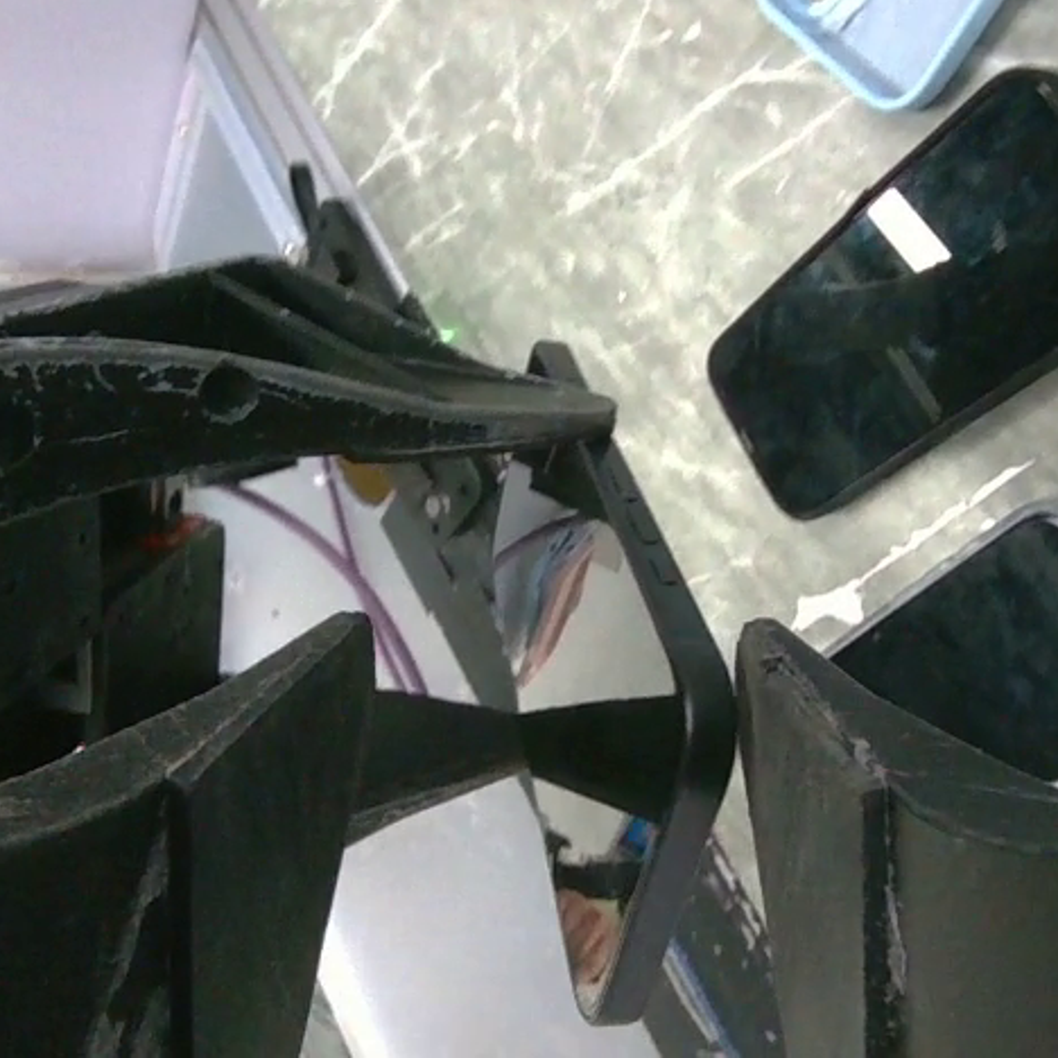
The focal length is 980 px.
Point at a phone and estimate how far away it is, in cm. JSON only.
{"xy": [1002, 249], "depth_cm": 27.5}
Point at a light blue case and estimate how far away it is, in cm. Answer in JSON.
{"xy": [889, 30], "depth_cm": 29.5}
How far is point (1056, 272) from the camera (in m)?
0.265
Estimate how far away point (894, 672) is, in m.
0.334
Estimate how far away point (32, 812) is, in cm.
7.2
